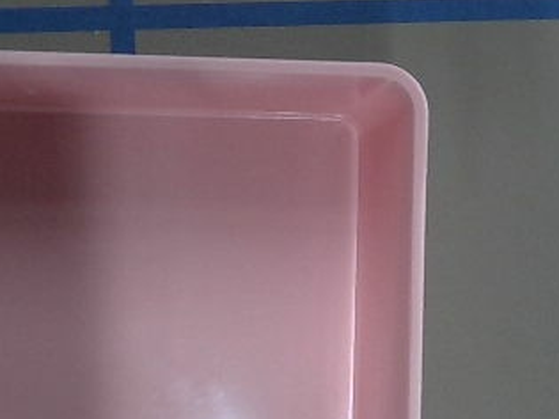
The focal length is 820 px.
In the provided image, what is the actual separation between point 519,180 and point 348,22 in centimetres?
10.1

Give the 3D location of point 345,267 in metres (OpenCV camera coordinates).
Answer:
(0.028, 0.025, 0.353)

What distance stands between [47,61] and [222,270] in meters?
0.135

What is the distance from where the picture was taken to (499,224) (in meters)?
0.355

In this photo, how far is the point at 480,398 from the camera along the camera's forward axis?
360mm

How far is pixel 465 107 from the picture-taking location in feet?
1.155

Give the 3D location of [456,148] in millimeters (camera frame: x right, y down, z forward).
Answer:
(77, -27, 353)

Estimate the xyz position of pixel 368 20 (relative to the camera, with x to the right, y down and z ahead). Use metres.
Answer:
(0.038, -0.081, 0.350)

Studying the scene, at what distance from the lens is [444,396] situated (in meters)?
0.359

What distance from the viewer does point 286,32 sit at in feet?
1.148

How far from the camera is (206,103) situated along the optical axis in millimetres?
333

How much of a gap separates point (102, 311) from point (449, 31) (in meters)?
0.191

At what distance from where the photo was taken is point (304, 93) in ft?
0.958

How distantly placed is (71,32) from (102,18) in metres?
0.014

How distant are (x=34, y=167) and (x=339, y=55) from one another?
13.6 cm

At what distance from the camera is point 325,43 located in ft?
1.150

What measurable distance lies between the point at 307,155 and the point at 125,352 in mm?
114

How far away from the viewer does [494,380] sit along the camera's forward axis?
0.359m
